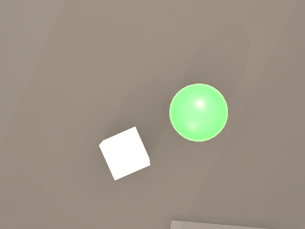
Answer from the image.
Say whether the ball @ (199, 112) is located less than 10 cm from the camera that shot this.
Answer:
No.
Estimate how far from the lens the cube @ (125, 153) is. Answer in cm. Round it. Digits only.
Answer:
22
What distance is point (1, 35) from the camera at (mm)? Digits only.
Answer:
237
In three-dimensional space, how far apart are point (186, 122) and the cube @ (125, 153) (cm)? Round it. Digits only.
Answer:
5
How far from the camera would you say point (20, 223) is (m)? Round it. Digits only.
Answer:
0.25
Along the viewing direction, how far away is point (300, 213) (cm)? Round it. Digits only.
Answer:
25
